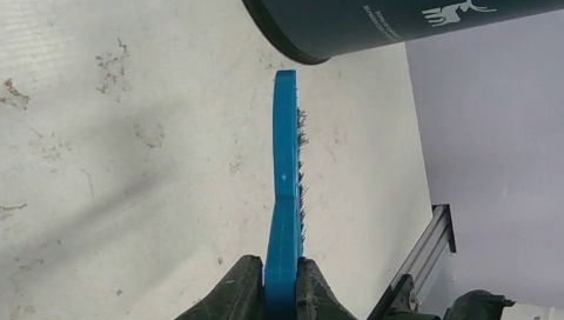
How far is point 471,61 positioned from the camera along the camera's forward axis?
75.1cm

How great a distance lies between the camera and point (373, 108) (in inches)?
25.20

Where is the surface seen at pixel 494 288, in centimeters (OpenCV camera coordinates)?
(37.6, 22.7, 86.8)

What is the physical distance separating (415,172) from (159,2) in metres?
0.502

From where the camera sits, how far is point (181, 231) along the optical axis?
1.172 feet

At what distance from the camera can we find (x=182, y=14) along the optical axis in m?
0.376

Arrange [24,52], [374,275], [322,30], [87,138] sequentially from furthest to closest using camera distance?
[374,275] > [322,30] > [87,138] > [24,52]

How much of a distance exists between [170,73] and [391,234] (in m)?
0.411

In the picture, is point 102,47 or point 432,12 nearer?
point 102,47

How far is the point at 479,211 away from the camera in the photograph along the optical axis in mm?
831

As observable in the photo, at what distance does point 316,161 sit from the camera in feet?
1.701

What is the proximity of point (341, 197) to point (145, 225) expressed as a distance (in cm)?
27.3

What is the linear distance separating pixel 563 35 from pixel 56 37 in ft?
2.103

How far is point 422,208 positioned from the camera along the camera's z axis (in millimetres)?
772

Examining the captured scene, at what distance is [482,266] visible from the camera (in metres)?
0.864

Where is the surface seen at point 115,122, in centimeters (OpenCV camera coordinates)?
(-10.2, -2.2, 31.9)

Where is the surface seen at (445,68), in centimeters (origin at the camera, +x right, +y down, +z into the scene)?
(24.8, -13.6, 77.4)

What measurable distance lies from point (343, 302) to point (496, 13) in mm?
326

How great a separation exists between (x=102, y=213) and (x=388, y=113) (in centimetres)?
45.7

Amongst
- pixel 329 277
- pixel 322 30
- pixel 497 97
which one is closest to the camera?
pixel 322 30

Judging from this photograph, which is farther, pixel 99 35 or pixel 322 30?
pixel 322 30

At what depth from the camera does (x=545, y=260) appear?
0.804 m

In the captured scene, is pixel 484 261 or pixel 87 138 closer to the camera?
pixel 87 138
